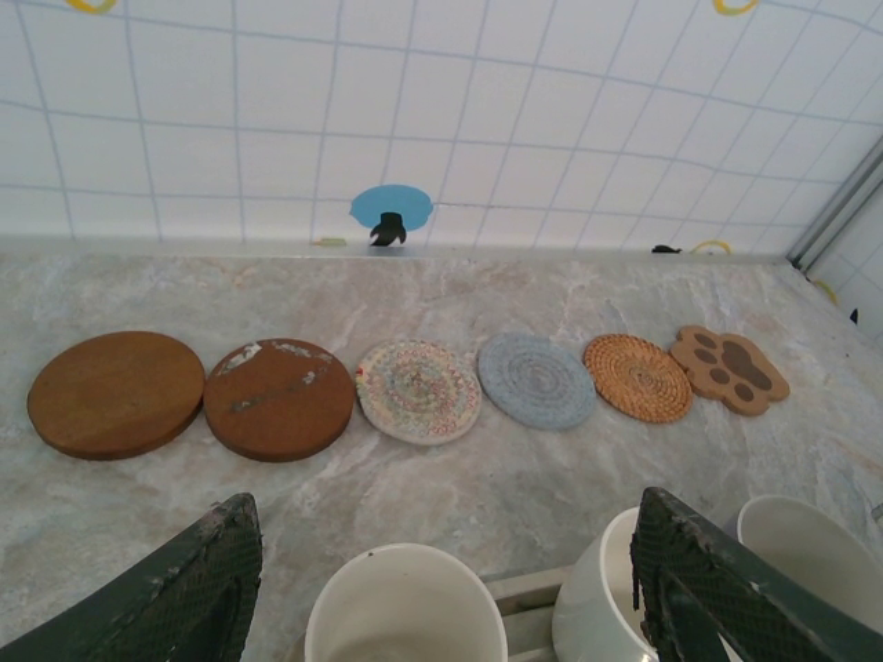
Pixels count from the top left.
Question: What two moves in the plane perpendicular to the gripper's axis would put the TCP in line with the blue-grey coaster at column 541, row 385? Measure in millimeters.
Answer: 86 right; 186 down

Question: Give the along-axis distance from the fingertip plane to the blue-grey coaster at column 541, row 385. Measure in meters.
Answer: 0.332

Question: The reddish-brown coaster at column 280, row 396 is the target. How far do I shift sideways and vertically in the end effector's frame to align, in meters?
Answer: 0.121 left; 0.153 down

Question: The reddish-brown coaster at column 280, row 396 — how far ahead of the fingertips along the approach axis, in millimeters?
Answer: 265

